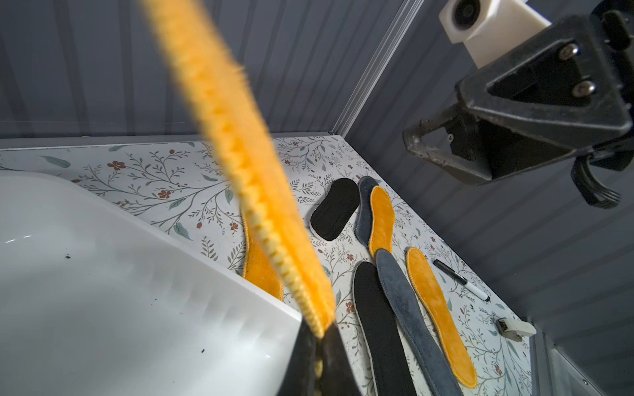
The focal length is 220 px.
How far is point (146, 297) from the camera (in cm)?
23.3
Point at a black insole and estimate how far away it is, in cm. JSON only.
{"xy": [335, 209], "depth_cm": 48.2}
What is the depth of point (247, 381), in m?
0.227
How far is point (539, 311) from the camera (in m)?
0.543
